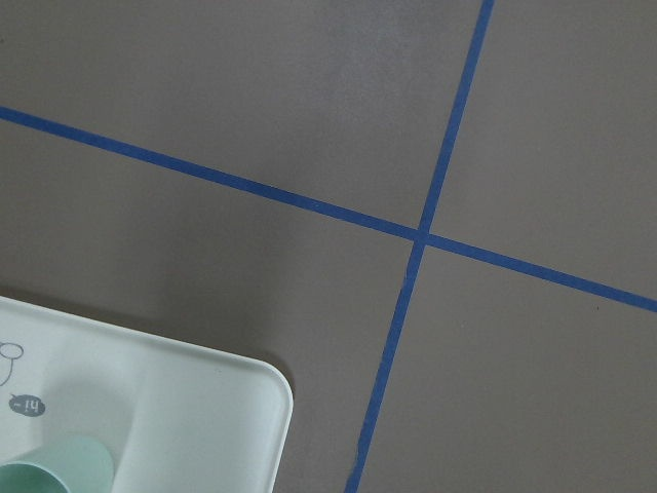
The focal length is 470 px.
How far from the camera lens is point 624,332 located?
0.408 metres

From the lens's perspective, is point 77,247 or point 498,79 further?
point 498,79

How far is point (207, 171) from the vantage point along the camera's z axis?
393 millimetres

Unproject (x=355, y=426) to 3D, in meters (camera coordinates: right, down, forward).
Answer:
(0.022, 0.150, 0.391)

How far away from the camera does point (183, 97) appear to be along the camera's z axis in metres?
0.395

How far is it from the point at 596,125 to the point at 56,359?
0.495 metres

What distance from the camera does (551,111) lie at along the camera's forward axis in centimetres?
41.3

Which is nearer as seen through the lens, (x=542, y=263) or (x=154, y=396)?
(x=154, y=396)

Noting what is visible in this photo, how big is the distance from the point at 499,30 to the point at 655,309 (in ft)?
0.916

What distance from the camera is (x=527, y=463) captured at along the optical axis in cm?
39.8

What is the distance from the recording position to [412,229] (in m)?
0.401

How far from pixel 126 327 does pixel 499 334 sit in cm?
30.9

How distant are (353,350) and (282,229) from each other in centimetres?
11.7

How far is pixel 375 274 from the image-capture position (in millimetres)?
398

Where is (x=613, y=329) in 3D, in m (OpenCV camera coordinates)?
(0.245, 0.073, 0.408)

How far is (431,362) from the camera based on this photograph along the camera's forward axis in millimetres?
397

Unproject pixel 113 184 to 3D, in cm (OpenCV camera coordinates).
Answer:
(-17.7, -5.0, 38.8)

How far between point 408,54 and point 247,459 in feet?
1.193

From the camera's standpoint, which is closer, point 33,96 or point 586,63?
point 33,96

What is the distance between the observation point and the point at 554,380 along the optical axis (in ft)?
1.321

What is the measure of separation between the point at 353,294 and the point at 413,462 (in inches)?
5.82
